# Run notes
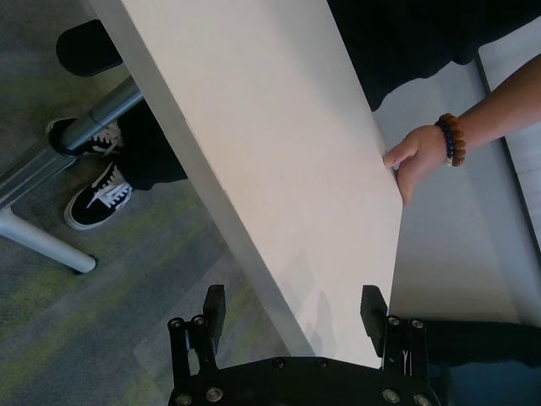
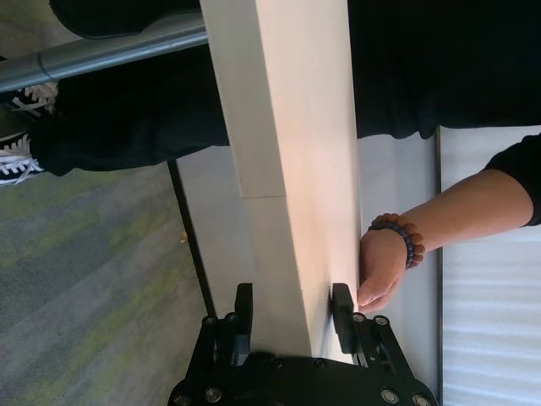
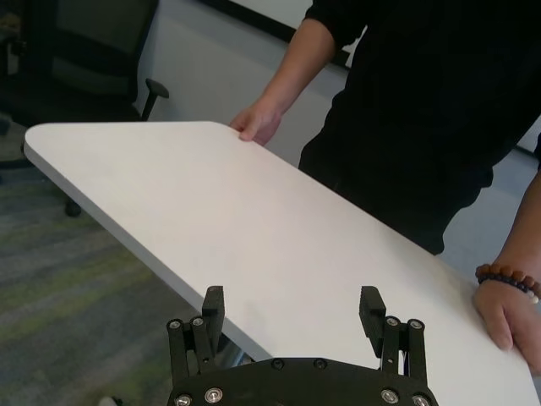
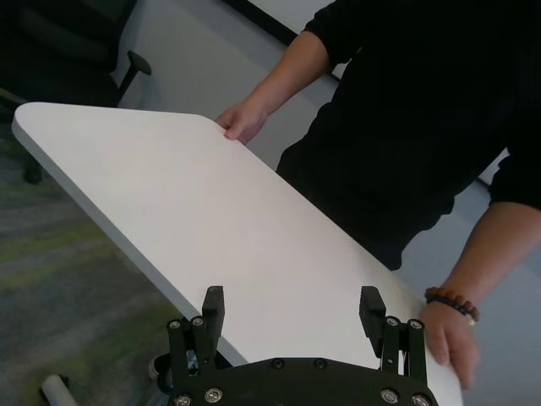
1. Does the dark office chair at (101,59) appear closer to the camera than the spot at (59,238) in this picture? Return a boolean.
false
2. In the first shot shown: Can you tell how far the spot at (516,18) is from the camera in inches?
20.2 inches
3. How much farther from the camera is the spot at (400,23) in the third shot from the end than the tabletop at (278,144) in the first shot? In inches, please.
10.0 inches
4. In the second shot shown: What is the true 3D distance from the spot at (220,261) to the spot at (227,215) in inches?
9.1 inches
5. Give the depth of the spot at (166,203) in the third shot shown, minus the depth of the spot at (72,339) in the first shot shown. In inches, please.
-16.9 inches
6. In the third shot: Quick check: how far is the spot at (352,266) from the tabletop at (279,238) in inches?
3.9 inches
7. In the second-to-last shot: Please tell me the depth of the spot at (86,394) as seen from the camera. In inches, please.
34.5 inches
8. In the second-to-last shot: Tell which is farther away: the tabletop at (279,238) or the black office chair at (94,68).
the black office chair
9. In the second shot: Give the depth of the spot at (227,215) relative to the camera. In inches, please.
54.8 inches
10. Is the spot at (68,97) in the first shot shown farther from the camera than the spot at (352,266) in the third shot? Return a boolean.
true
